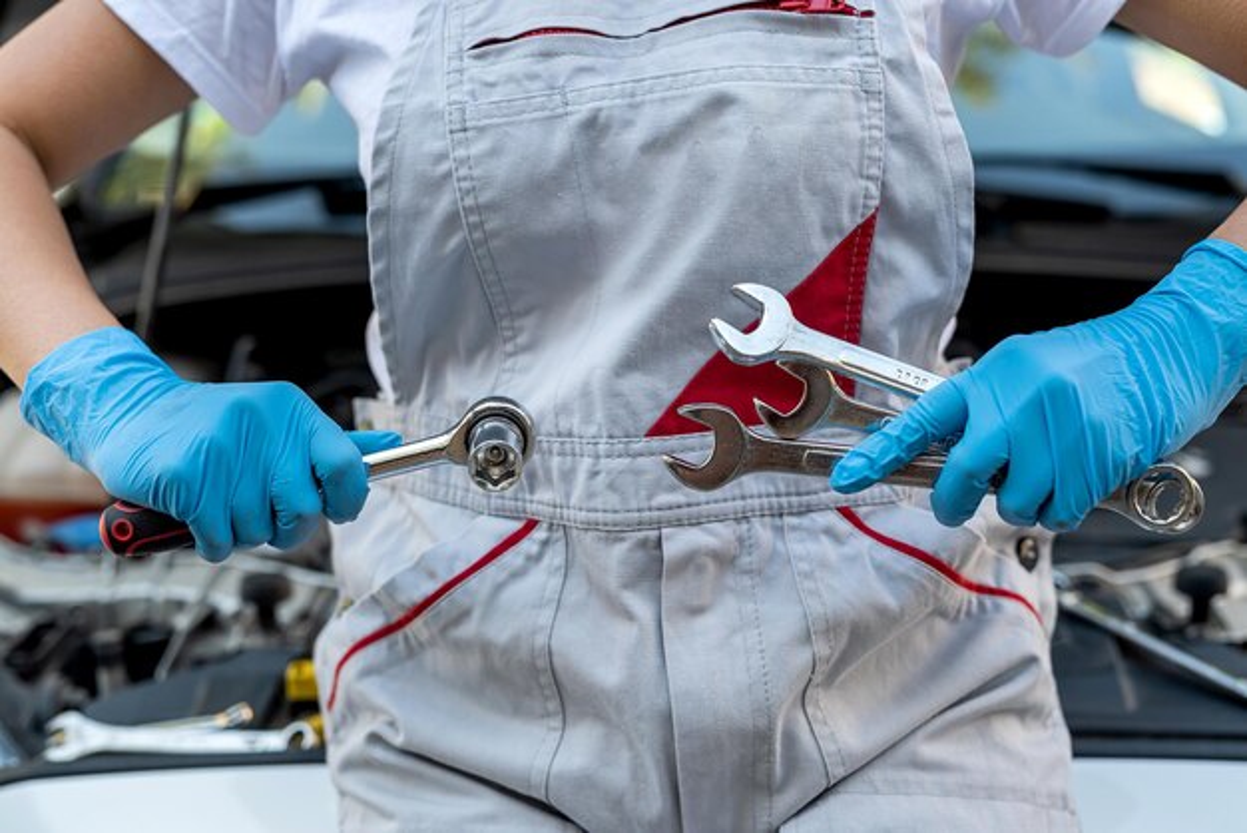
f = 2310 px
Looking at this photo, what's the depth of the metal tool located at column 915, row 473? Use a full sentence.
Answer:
Looking through the camera, the metal tool located at column 915, row 473 is about 101.9 centimetres away.
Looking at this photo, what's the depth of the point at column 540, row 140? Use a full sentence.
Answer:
Looking through the camera, the point at column 540, row 140 is about 105.7 centimetres away.
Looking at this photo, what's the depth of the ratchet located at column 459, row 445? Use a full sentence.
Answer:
Looking through the camera, the ratchet located at column 459, row 445 is about 102.5 centimetres away.
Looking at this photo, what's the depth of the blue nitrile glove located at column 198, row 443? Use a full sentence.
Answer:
Looking through the camera, the blue nitrile glove located at column 198, row 443 is about 103.6 centimetres away.
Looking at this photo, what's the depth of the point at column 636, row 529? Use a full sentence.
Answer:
Looking through the camera, the point at column 636, row 529 is about 105.3 centimetres away.
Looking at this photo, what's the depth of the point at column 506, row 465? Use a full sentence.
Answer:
Looking through the camera, the point at column 506, row 465 is about 102.4 centimetres away.
